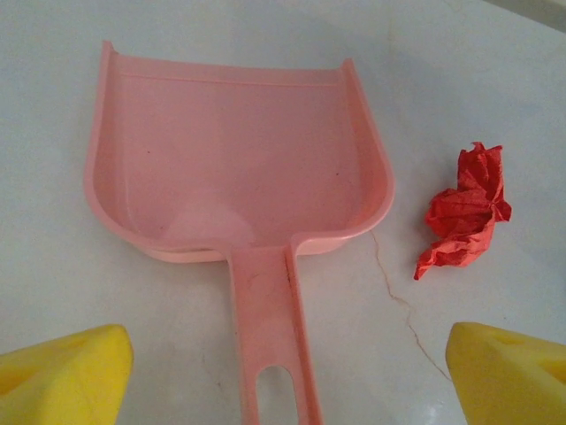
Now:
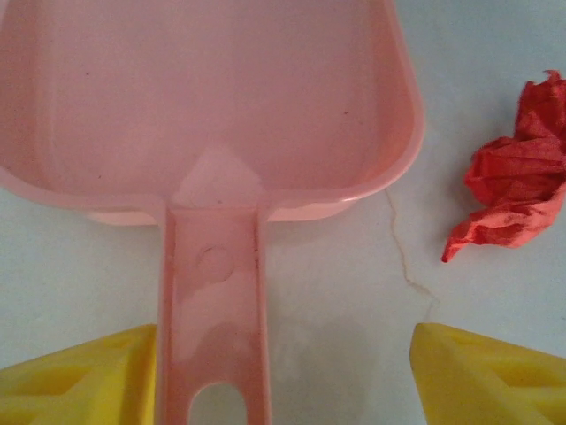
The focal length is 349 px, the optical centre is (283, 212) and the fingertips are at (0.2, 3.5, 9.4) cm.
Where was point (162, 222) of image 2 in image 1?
[229, 257]
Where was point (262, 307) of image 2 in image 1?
[299, 313]
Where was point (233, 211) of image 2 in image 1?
[269, 248]
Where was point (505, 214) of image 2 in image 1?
[454, 243]
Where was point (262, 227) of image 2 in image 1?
[293, 258]
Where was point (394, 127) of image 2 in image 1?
[373, 184]
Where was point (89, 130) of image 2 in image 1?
[154, 191]
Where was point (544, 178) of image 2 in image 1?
[478, 216]
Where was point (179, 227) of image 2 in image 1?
[236, 261]
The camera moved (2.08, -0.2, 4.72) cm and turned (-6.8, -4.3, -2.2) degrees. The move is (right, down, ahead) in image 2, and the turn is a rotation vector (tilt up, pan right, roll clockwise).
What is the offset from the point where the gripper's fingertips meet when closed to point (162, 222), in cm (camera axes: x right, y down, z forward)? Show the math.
In image 1: (229, 257)
Lens distortion: small
Without the rotation = (229, 257) rotated by (6.8, 4.3, 2.2) degrees = (255, 214)
Shift in x = 255 - 162 = 93 px
Pixels from centre = 255 - 283 = -28 px
Depth = (focal length * move right - pixels from centre * move ahead) / shift = (349 * 2.08 - (-28) * 4.72) / 93 = (725.92 - (-132.16)) / 93 = 858.08 / 93 = 9.2 cm
Right of the camera = (x - centre x) * depth / focal length = (162 - 283) * 9.2 / 349 = -3.2 cm
Down from the camera = (y - centre y) * depth / focal length = (222 - 212) * 9.2 / 349 = 0.3 cm
From the fingertips = (right, down, depth) - fingertips = (-3.2, 0.3, 9.2) - (0.2, 3.5, 9.4) = (-3.4, -3.2, -0.2) cm
Between the fingers? no
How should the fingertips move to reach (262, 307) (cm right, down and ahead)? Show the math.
In image 1: (299, 313)
Lens distortion: small
Without the rotation = (299, 313) rotated by (6.8, 4.3, 2.2) degrees = (322, 271)
Shift in x = 322 - 262 = 60 px
Pixels from centre = 322 - 283 = 39 px
Depth = (focal length * move right - pixels from centre * move ahead) / shift = (349 * 2.08 - 39 * 4.72) / 60 = (725.92 - 184.08) / 60 = 541.84 / 60 = 9.0 cm
Right of the camera = (x - centre x) * depth / focal length = (262 - 283) * 9.0 / 349 = -0.5 cm
Down from the camera = (y - centre y) * depth / focal length = (307 - 212) * 9.0 / 349 = 2.4 cm
From the fingertips = (right, down, depth) - fingertips = (-0.5, 2.4, 9.0) - (0.2, 3.5, 9.4) = (-0.7, -1.1, -0.4) cm
Between the fingers? maybe
